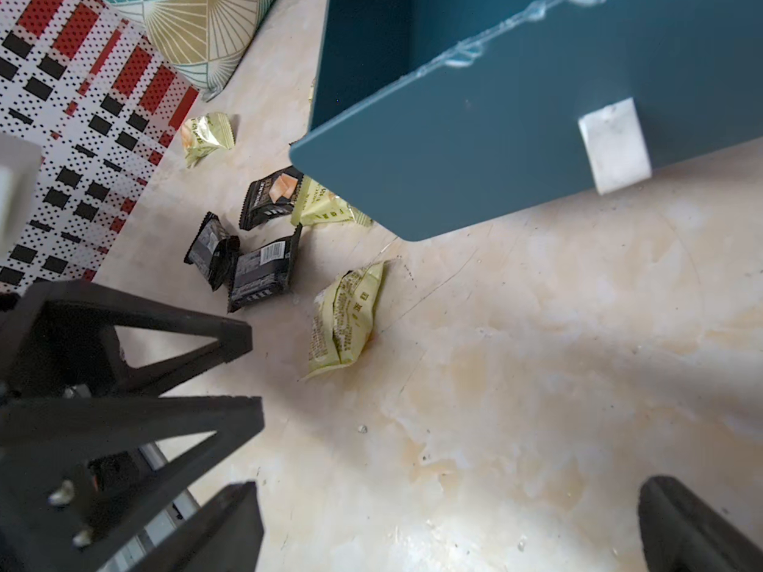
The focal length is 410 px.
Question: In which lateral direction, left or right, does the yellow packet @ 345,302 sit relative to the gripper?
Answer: left

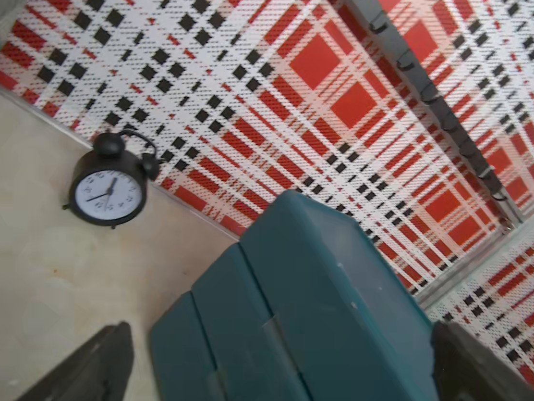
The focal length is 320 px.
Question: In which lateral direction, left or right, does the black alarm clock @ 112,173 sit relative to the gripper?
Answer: left

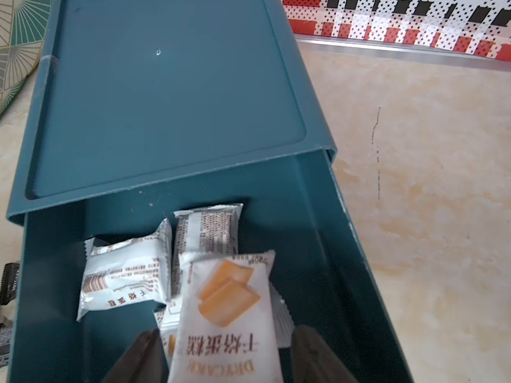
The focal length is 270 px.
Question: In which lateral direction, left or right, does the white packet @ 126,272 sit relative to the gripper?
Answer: left

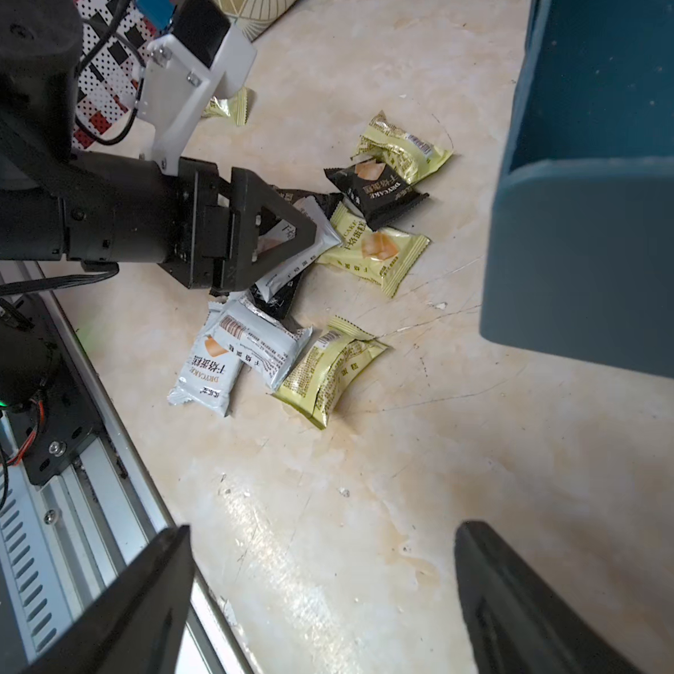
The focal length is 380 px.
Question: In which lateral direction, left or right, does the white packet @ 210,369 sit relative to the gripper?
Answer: left

